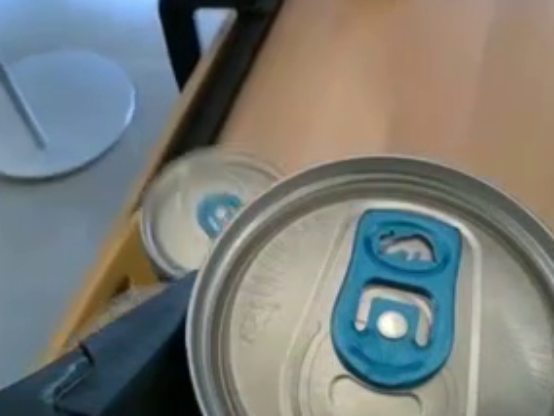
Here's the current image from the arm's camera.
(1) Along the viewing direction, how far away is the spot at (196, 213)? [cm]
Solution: 20.6 centimeters
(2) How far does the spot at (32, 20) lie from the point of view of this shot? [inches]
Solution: 72.9 inches
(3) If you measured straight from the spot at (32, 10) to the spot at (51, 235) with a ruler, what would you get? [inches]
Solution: 32.9 inches
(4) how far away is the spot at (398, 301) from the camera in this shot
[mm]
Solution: 83 millimeters
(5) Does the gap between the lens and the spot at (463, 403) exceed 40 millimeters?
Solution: yep
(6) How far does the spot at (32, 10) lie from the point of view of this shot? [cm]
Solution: 187.5 centimeters
